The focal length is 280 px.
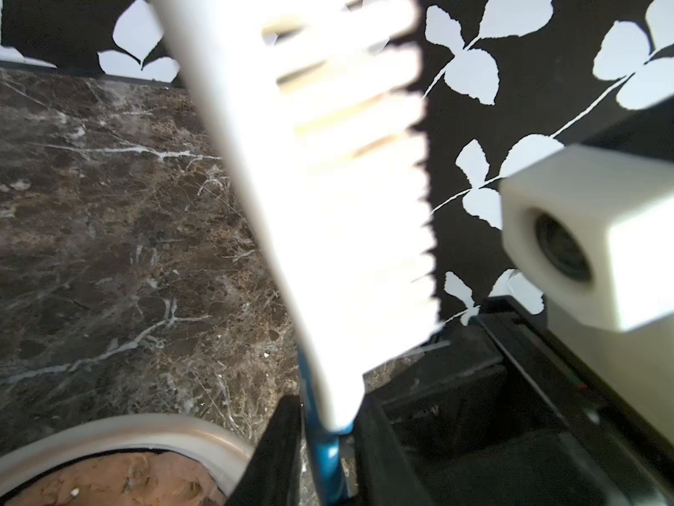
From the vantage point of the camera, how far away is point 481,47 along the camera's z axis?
465 millimetres

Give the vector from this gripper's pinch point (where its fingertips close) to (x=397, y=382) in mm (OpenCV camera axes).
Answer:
(25, -5, 7)

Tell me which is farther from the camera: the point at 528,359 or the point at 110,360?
the point at 110,360

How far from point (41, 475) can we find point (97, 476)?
25mm

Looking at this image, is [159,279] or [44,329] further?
[159,279]

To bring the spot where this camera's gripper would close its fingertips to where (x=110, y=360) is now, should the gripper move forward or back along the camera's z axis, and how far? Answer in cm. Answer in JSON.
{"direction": "forward", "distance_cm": 17.6}

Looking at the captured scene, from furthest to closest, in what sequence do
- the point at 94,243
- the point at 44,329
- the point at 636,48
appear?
the point at 636,48
the point at 94,243
the point at 44,329

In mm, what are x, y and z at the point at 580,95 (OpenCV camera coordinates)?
(373, -227, 442)

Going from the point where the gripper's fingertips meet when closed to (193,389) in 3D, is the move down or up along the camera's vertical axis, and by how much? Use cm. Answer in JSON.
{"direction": "down", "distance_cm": 9.3}

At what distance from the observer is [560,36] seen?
423 mm

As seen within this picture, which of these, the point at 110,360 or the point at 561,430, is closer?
the point at 561,430

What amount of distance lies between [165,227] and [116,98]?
0.729ft

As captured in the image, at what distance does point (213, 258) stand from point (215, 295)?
5.4 cm

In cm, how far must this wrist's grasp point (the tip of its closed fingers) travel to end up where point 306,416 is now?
1.7

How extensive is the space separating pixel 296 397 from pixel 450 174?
558 mm

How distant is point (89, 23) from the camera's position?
386mm

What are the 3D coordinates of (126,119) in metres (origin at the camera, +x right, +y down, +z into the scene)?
(-0.318, -0.188, 0.411)

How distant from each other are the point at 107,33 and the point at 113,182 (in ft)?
0.793

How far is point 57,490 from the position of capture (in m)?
0.147

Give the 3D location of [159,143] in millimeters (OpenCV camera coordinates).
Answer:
(-280, -162, 432)

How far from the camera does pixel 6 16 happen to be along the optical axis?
1.069 ft

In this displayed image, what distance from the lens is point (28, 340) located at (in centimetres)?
24.1

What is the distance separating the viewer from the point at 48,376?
0.240 metres

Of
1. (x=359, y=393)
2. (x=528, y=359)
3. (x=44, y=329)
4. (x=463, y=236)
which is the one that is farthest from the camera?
(x=463, y=236)

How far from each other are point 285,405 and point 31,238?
0.352 m

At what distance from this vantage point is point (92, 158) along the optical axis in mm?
351

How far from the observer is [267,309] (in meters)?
0.422
